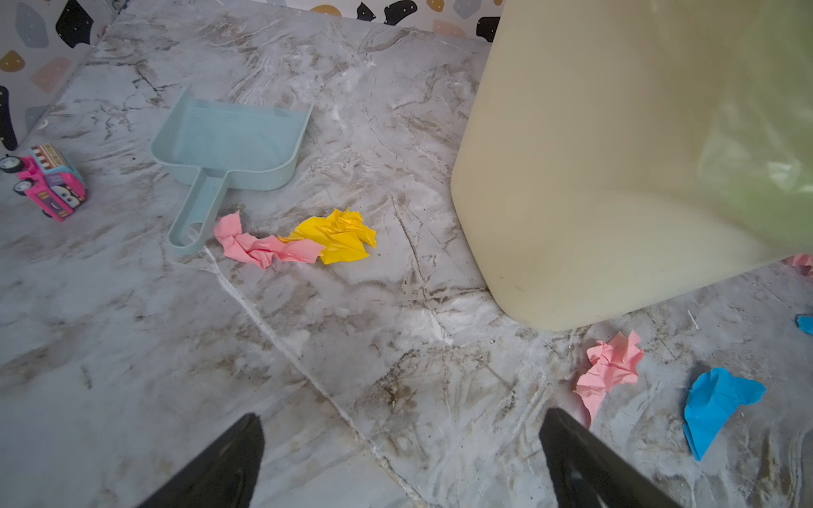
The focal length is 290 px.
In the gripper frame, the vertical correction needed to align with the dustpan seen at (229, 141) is 0.07 m up.
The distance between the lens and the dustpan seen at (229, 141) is 0.28 m.
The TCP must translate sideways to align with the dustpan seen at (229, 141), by 0.17 m left.
